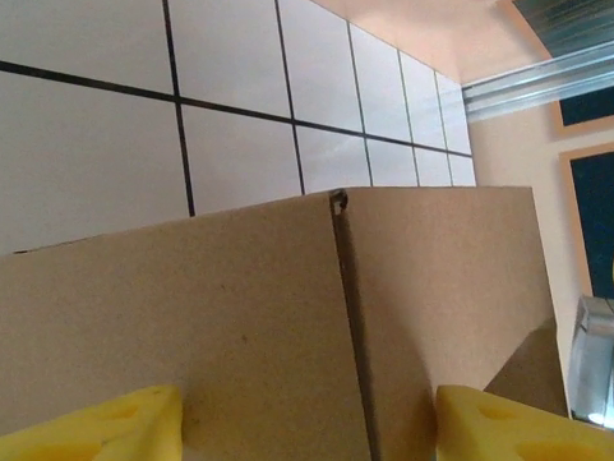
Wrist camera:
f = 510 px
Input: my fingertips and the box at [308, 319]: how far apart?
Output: roughly 2.1 centimetres
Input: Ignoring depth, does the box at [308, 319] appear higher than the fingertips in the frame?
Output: yes
